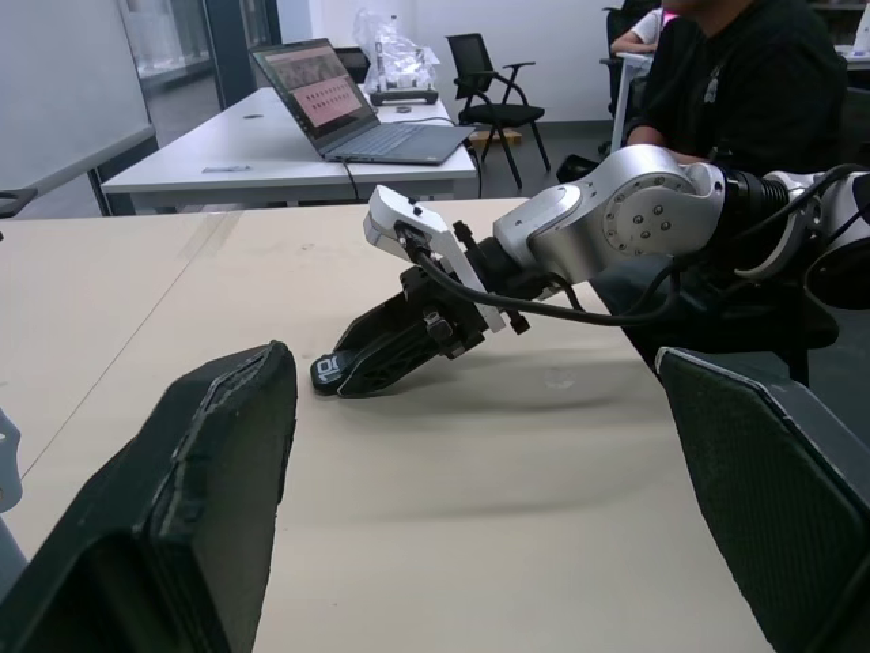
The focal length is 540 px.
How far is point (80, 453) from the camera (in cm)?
31.5
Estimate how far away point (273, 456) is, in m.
0.085
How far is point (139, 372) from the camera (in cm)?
38.7
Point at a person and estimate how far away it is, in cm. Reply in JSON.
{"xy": [748, 82], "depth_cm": 88.9}
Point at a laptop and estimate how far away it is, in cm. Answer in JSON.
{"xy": [341, 102], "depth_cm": 115.1}
